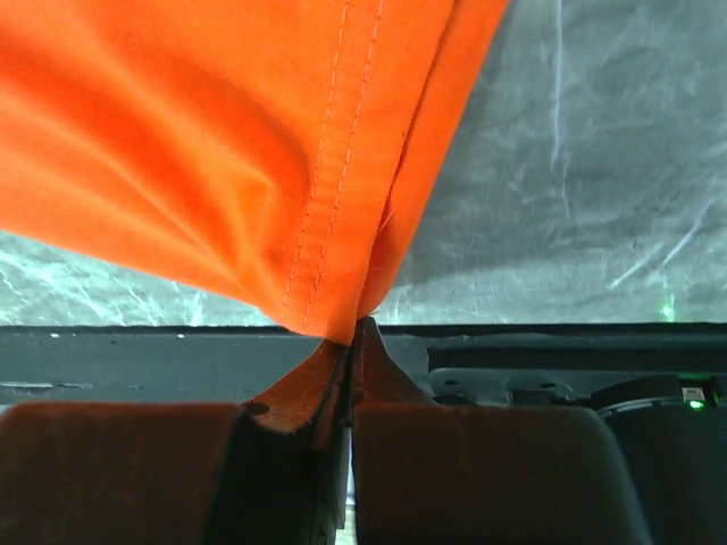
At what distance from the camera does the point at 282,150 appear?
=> It's about 108 millimeters away.
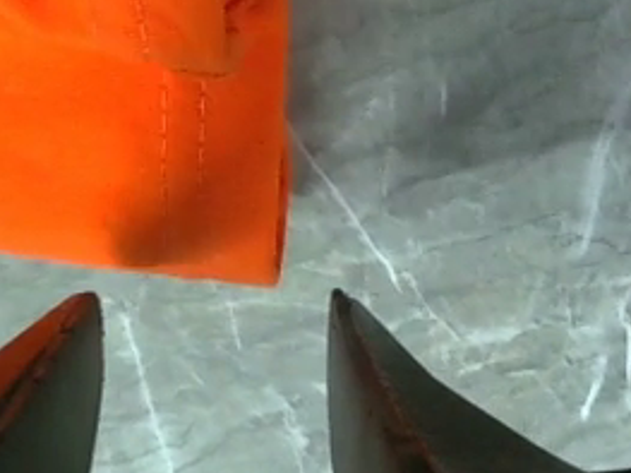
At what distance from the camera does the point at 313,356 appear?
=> It's about 205 millimeters away.
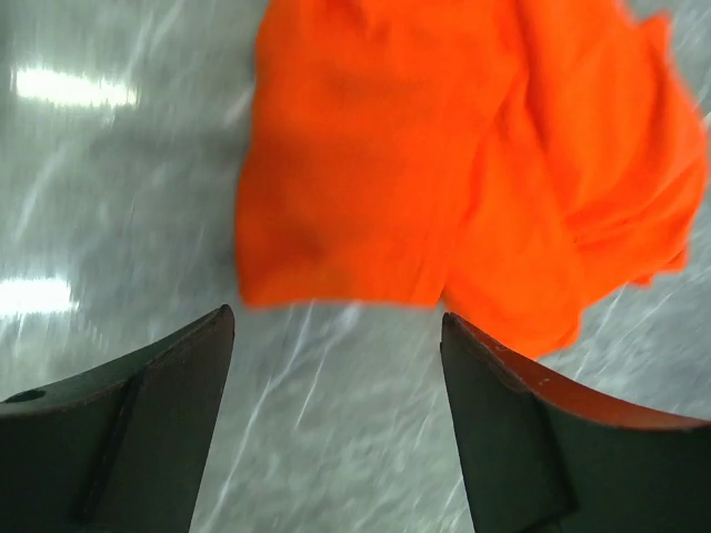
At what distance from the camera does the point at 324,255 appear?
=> It's about 229 millimeters away.
